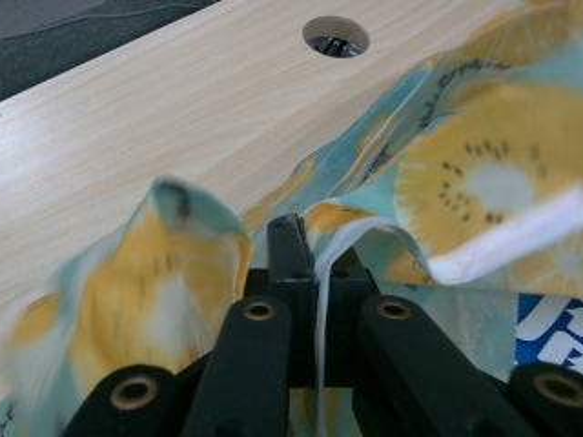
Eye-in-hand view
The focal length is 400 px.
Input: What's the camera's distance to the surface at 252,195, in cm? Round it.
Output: Looks like 21 centimeters.
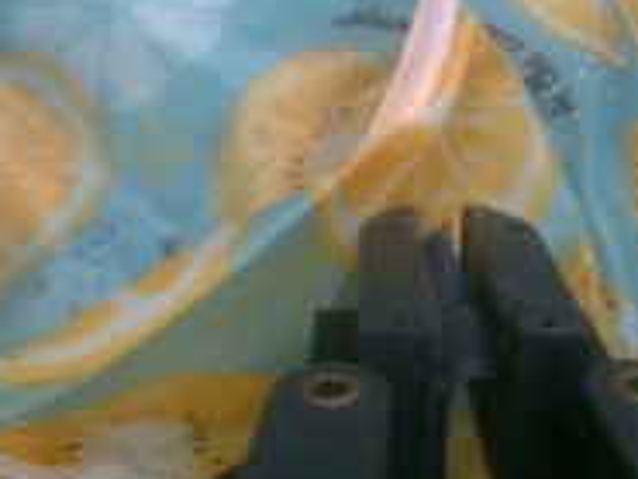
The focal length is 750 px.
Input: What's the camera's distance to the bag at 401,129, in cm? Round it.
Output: Looks like 10 centimeters.
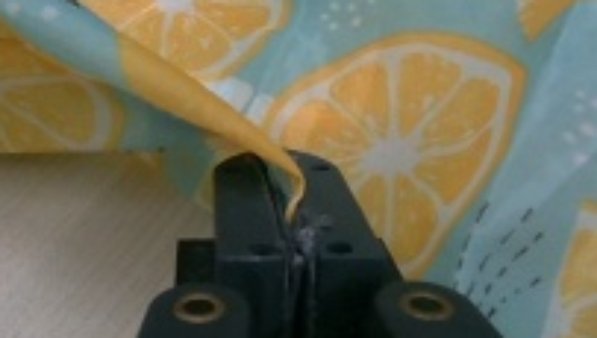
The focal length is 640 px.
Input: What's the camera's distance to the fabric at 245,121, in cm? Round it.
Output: Looks like 10 centimeters.
